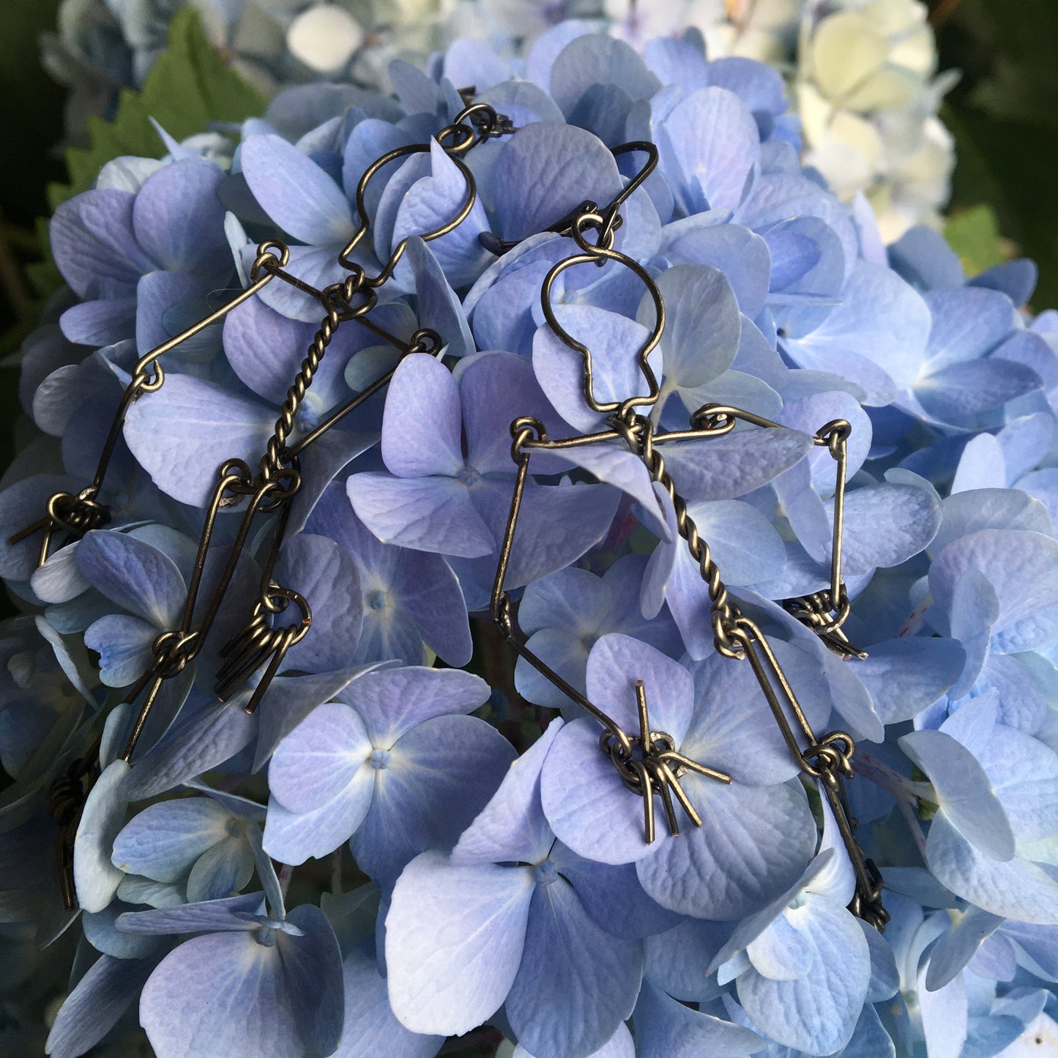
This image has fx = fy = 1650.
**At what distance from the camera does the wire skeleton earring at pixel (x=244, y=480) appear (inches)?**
approx. 6 inches

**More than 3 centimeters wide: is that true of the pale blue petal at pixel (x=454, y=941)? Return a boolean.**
false

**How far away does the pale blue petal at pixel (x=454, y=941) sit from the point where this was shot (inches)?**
approx. 6 inches

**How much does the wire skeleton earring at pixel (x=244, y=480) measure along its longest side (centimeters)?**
approx. 8 centimeters

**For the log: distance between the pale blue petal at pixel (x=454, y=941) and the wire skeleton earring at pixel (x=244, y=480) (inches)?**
approx. 2 inches

